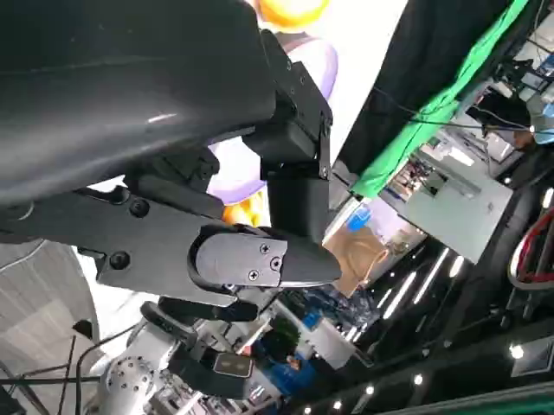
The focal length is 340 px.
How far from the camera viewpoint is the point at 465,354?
2.68 m

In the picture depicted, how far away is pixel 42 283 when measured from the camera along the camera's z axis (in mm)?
1355

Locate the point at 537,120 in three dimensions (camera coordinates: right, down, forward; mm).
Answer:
(803, -279, 1059)

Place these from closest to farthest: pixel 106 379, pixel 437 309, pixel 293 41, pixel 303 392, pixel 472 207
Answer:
1. pixel 293 41
2. pixel 106 379
3. pixel 472 207
4. pixel 437 309
5. pixel 303 392

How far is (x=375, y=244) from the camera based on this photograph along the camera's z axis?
1.55 m

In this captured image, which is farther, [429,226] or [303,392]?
[303,392]

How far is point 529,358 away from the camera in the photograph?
85.69 inches

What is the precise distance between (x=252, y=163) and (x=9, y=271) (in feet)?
4.09

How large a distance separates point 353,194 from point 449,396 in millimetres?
2570

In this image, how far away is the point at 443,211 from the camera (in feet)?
4.21

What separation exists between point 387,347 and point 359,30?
448.1 cm

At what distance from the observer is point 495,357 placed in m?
2.49

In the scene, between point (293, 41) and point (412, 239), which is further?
point (412, 239)

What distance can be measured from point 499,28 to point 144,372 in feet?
2.77

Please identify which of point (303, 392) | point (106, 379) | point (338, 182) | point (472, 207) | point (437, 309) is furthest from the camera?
point (303, 392)

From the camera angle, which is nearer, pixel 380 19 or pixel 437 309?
pixel 380 19

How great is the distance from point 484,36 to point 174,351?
30.05 inches

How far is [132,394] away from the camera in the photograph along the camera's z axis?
0.37 meters

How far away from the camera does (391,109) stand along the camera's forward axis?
2.778 feet

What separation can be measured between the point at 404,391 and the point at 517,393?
1662 mm

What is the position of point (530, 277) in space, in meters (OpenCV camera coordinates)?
(2.135, 0.590, 2.895)

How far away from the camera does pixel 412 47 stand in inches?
28.41

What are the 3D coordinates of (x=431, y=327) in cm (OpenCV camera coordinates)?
(161.7, 128.6, 365.7)
